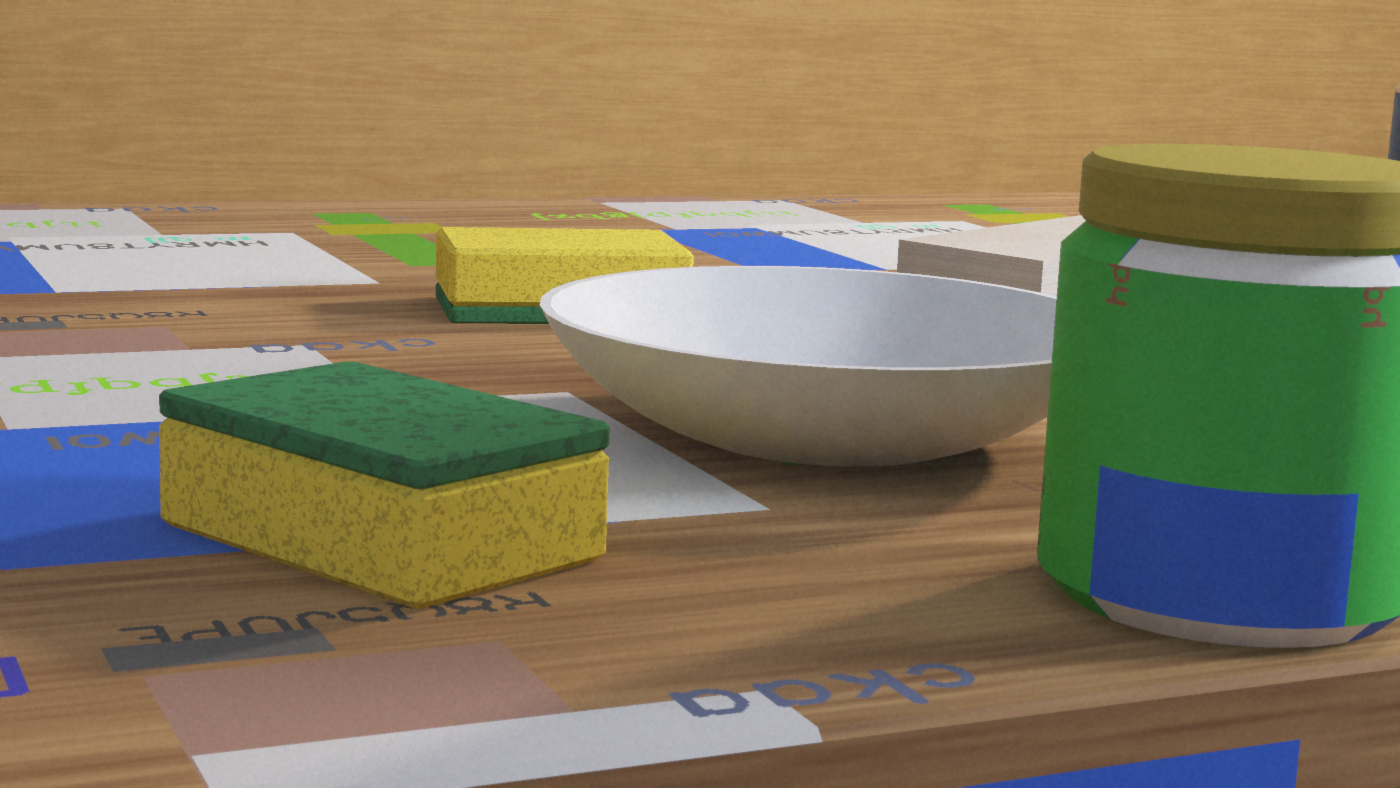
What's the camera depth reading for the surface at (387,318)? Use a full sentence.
The surface at (387,318) is at a depth of 76.5 cm.

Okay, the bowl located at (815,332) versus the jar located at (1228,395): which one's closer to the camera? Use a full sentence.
Of the bowl located at (815,332) and the jar located at (1228,395), the camera is closer to the jar.

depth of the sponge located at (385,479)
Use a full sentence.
The sponge located at (385,479) lies at roughly 44.1 cm from the camera.

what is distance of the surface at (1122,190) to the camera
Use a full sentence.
From the look of it, the surface at (1122,190) is 43.8 cm from the camera.

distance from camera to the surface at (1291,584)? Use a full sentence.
The depth at the surface at (1291,584) is 43.2 cm.

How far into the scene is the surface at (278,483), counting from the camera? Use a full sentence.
Relative to the camera, the surface at (278,483) sits at a depth of 46.3 cm.

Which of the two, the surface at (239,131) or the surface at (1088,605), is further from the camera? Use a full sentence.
Checking the surface at (239,131) against the surface at (1088,605), the farther from the camera turns out to be the surface at (239,131).

